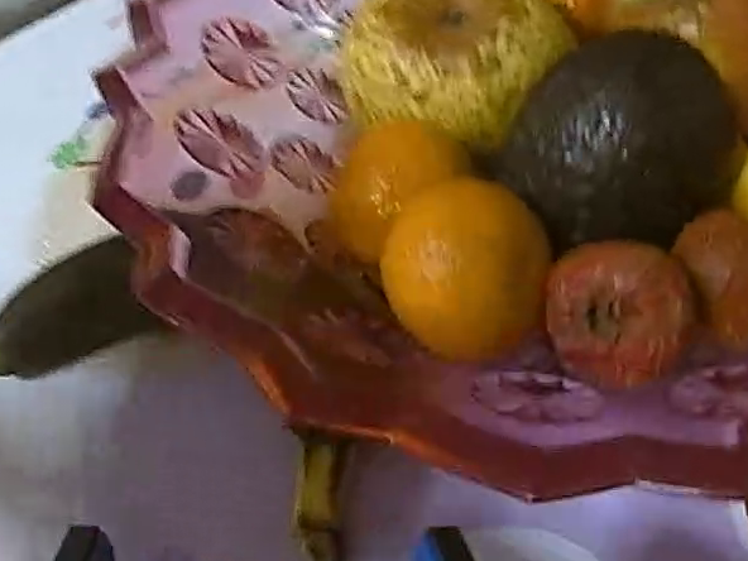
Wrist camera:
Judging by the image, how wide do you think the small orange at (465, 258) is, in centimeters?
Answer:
3.7 cm
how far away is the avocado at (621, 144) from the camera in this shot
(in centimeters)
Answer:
15.7 cm
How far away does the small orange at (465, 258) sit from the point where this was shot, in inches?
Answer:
6.0 in
